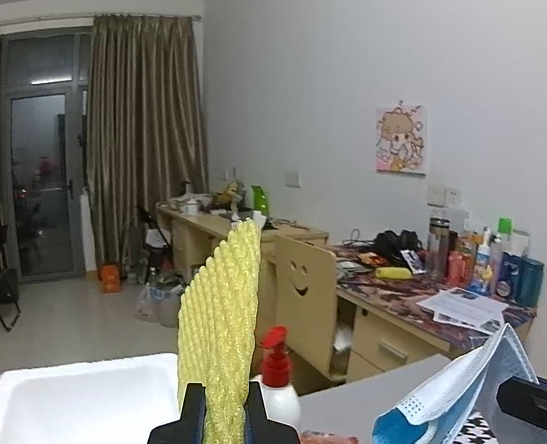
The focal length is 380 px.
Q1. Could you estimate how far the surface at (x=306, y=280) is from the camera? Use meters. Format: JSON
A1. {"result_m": 1.23}

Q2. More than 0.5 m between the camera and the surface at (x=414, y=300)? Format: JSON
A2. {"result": true}

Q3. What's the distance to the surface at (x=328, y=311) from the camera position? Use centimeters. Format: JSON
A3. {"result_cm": 114}

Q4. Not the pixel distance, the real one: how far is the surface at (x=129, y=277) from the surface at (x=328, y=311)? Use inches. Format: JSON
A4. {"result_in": 105}

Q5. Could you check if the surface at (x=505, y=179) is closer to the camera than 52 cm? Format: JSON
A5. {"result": false}

